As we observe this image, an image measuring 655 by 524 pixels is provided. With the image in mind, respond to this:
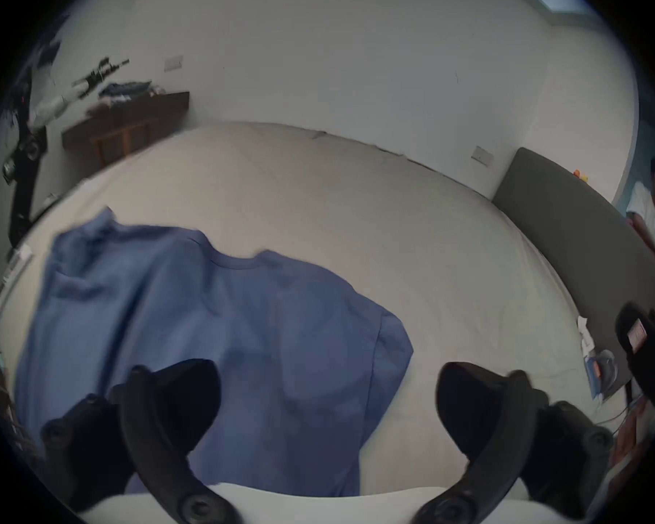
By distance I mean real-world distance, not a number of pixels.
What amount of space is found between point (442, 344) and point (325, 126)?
121.2 cm

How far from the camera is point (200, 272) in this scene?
19.8 centimetres

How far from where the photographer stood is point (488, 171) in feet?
3.450

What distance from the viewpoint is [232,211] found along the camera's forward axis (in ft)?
1.015

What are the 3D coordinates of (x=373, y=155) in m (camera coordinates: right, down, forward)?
(0.215, -0.498, 0.871)

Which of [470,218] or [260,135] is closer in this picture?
[470,218]

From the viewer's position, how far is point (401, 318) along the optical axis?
9.01 inches

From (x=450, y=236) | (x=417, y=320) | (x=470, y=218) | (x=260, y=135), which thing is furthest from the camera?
(x=260, y=135)

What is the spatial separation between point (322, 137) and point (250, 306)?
3.306ft

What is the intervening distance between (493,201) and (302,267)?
1.581 metres

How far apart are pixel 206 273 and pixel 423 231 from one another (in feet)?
1.338

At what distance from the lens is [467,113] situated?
84.0 centimetres

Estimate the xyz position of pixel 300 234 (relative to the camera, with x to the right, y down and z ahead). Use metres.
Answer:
(-0.041, -0.041, 0.303)

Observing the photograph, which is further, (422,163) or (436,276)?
(422,163)

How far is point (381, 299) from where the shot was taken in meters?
0.244

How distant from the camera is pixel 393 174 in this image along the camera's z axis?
70.1 centimetres

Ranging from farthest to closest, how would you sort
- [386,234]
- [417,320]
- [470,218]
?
[470,218] > [386,234] > [417,320]

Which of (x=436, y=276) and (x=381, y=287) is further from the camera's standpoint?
(x=436, y=276)

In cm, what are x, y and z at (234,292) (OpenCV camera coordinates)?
(-9.7, 3.1, 19.9)

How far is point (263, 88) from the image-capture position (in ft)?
2.870

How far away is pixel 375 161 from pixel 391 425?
0.876 meters

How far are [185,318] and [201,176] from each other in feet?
1.205

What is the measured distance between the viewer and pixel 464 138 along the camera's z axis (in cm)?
95.3
